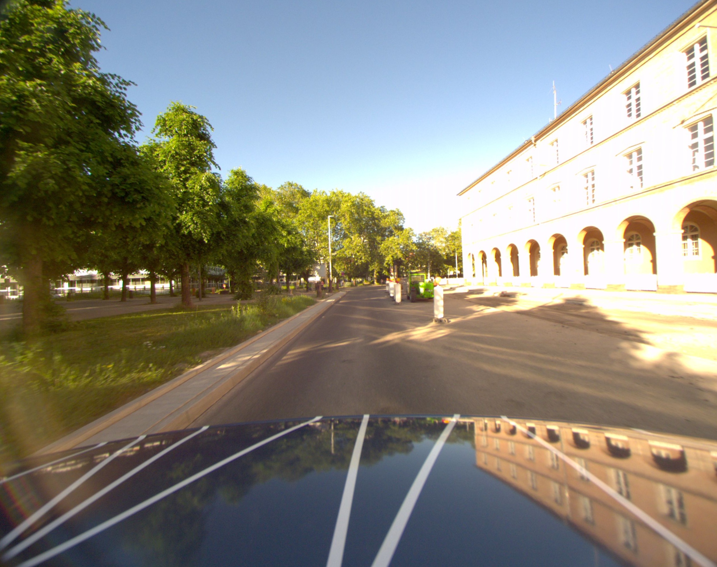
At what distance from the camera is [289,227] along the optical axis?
1120 inches

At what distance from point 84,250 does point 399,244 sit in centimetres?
3975

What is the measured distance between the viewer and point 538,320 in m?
10.1

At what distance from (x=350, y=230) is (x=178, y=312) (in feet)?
125

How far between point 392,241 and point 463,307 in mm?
35255

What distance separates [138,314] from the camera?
14.1 m

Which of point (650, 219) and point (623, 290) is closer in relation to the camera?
point (650, 219)

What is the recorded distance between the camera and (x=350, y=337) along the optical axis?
7.68 m

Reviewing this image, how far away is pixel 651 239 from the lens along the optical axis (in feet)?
56.8

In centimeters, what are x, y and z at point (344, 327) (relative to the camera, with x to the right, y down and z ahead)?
(-47, 151, 934)

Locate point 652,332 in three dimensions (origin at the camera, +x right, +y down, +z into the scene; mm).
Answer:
(8649, 1440, 7592)

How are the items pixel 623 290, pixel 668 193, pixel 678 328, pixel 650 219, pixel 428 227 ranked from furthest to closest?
1. pixel 428 227
2. pixel 623 290
3. pixel 650 219
4. pixel 668 193
5. pixel 678 328

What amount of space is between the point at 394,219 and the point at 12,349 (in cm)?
4905

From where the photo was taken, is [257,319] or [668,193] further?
[668,193]

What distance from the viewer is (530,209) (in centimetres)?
2526

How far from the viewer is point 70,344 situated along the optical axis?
712 cm

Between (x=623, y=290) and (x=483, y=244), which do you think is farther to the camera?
(x=483, y=244)

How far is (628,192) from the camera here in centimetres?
1613

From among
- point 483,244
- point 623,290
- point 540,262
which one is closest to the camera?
point 623,290

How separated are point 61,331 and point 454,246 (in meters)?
56.0

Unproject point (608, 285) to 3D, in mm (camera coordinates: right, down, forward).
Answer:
(16701, 162, 17331)

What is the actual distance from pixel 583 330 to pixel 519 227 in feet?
71.3

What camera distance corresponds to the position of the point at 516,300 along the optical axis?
59.0 ft
